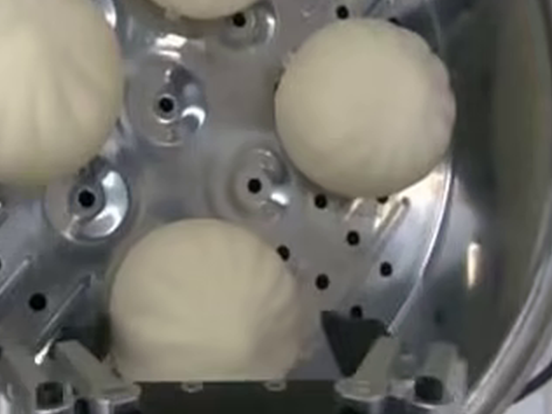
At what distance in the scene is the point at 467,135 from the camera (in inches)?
10.33

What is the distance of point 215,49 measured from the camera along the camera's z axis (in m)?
0.244

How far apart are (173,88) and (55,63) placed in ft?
0.219

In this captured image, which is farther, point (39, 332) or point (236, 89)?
point (236, 89)

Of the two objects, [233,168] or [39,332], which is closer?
[39,332]

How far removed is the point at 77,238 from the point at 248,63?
0.104 metres

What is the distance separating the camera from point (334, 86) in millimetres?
217

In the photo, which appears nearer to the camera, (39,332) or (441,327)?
(39,332)

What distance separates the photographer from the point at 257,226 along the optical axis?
24.9 centimetres

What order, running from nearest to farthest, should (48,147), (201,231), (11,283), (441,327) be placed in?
(48,147), (11,283), (201,231), (441,327)

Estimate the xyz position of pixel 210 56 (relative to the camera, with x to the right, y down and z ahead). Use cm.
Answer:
(-2.8, -6.4, 24.3)

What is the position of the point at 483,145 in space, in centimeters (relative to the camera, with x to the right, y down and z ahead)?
(8.6, -2.6, 25.6)

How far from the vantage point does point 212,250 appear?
23.3 centimetres

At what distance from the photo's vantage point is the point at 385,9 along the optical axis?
0.886 ft

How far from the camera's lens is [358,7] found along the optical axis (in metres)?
0.267

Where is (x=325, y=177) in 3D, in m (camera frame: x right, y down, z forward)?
(0.019, -0.012, 0.232)

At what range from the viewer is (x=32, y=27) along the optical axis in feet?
0.568

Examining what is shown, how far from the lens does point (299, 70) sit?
0.740 feet

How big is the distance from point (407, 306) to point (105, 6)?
0.185m

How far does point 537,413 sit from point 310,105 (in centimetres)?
38.7

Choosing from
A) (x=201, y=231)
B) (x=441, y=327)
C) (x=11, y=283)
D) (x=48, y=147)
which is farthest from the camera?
(x=441, y=327)

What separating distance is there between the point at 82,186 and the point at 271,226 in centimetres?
8.2

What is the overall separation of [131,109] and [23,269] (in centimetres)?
7.7
